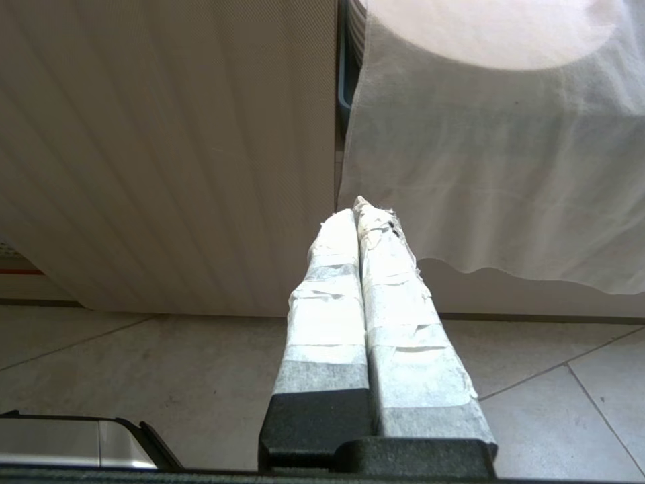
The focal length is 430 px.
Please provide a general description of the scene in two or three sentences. The camera looks past two gripper fingers wrapped in pale tape toward a large, light-coloured ribbed panel on the left and a draped white cloth on the right. A pale floor with thin dark joint lines runs beneath them. Sunlight brightens the fingers and part of the cloth, while the ribbed panel is in shade.
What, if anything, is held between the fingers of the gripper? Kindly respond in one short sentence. The gripper is not holding anything.
Tell me the distance between the draped white cloth at (x=547, y=175) and the point at (x=125, y=148). Around 38.8 cm
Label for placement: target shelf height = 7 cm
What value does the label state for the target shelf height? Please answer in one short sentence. The stated target shelf height is 7 cm.
Report the point-to-point distance between pixel (x=252, y=104) and pixel (x=244, y=158). Around 6.4 cm
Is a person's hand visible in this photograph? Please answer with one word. No
